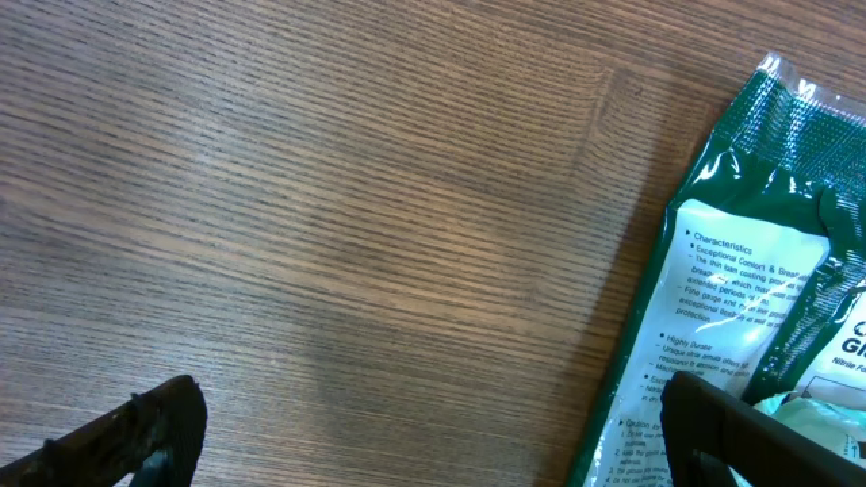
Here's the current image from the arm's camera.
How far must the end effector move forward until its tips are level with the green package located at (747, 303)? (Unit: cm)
5.0 cm.
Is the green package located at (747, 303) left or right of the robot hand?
Right.
